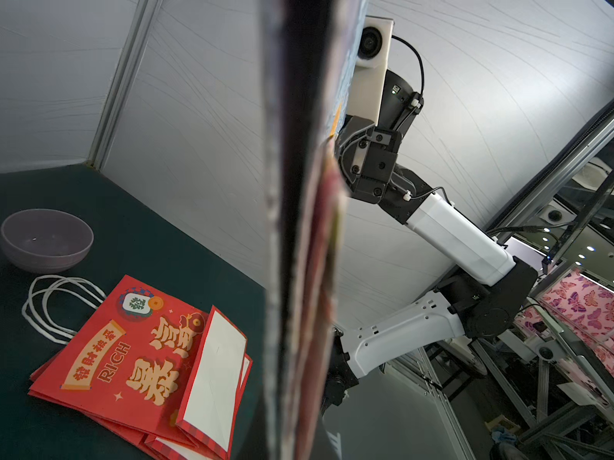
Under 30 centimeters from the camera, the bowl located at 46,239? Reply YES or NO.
NO.
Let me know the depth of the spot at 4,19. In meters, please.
The spot at 4,19 sits about 0.369 meters away.
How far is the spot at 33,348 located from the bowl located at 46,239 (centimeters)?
roughly 18.4 centimeters
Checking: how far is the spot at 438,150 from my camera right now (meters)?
Its depth is about 0.670 meters.
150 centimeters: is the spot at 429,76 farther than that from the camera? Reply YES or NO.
NO.
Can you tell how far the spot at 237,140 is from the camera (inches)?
Roughly 26.8 inches.
